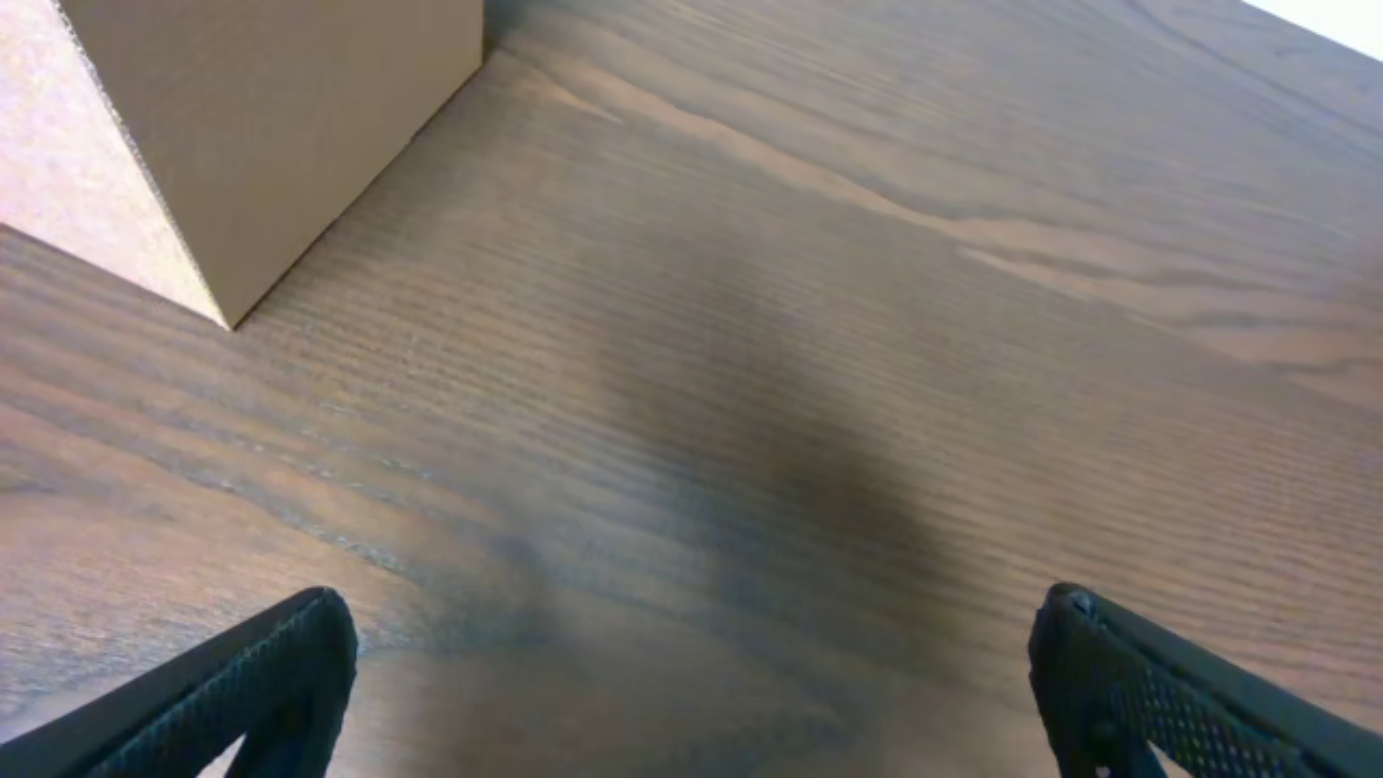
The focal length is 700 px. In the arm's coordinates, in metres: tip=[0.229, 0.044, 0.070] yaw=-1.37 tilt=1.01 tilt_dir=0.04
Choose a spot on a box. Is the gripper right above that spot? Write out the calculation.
Box: pixel (208, 117)
Going straight down, the gripper lands at: (597, 716)
Error right in the image ≈ -0.098 m
Error up in the image ≈ 0.101 m
Image right, in the arm's axes = (cos(yaw), sin(yaw)) = (cos(-1.37), sin(-1.37)) = (0.199, -0.980)
Image up, in the arm's axes = (-sin(yaw), cos(yaw)) = (0.980, 0.199)
Move = error right * image right + error up * image up = -0.098 * (0.199, -0.980) + 0.101 * (0.980, 0.199) = (0.079, 0.116) m
Goal = tip + move = (0.229, 0.044) + (0.079, 0.116) = (0.308, 0.160) m
Distance to move = sqrt(0.079^2 + 0.116^2) = 0.140 m
Lined up (within 0.02 m)? 0.140 >= 0.02, so no
